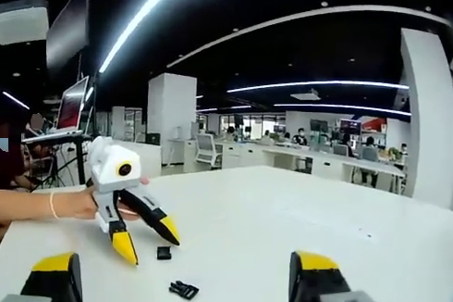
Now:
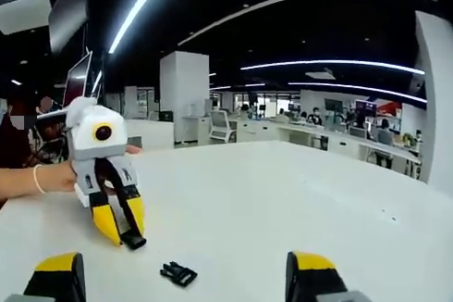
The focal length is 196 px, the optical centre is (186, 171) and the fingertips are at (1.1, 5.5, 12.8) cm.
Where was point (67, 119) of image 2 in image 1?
[89, 156]
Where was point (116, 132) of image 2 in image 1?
[134, 168]
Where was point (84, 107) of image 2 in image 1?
[105, 146]
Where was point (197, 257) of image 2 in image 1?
[198, 275]
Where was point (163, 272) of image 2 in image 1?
[171, 289]
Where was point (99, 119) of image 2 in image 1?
[121, 157]
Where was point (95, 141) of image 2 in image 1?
[117, 176]
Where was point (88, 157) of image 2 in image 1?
[110, 189]
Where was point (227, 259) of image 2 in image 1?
[224, 277]
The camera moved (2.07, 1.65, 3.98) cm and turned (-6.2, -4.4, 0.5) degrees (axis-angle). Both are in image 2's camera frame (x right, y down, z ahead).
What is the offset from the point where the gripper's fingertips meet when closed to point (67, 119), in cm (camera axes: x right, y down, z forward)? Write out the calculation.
Same point in image 1: (89, 156)
Lens distortion: too large to triangulate
Depth ≈ 22.7 cm
Right of the camera ≈ -16.3 cm
Down from the camera ≈ -7.1 cm
From the fingertips = (right, down, depth) - fingertips = (-16.3, -7.1, 22.7) - (1.1, 5.5, 12.8) = (-17.4, -12.6, 9.9) cm
Would closing now pinch that exact spot? no
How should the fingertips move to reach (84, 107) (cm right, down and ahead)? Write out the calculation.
Same point in image 1: (105, 146)
Lens distortion: too large to triangulate
Depth ≈ 23.6 cm
Right of the camera ≈ -14.2 cm
Down from the camera ≈ -8.9 cm
From the fingertips = (right, down, depth) - fingertips = (-14.2, -8.9, 23.6) - (1.1, 5.5, 12.8) = (-15.3, -14.4, 10.8) cm
Would closing now pinch that exact spot? no
